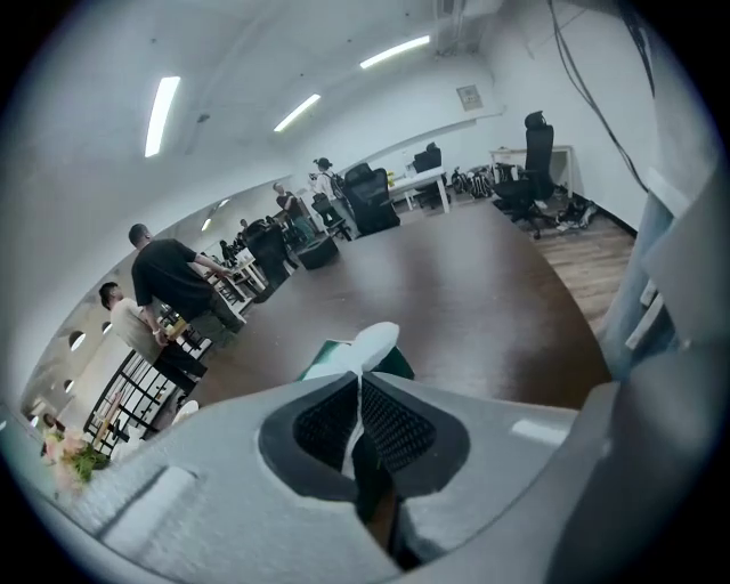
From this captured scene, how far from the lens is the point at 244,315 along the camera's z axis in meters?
2.704

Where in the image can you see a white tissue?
(374, 342)

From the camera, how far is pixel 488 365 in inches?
5.54

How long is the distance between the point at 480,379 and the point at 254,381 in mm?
350

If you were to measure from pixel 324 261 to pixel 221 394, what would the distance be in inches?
19.34

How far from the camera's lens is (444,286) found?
0.254 meters

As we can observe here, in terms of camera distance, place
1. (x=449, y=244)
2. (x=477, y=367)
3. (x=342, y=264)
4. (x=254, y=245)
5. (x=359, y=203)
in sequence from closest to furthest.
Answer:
(x=477, y=367) < (x=449, y=244) < (x=342, y=264) < (x=254, y=245) < (x=359, y=203)

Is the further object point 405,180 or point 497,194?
point 405,180

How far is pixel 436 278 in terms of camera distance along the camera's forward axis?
0.277 metres

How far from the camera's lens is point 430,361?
0.176m

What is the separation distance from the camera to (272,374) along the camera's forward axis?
265 millimetres

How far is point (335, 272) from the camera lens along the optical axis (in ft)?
1.590

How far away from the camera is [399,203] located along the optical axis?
4.026m

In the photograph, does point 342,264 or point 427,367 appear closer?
point 427,367

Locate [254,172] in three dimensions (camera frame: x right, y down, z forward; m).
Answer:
(-2.581, -2.825, 3.267)

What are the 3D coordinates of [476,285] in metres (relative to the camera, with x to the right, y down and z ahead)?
(0.166, -0.007, 0.225)

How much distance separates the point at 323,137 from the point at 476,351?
522.3 centimetres

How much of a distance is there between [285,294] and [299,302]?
0.120 m
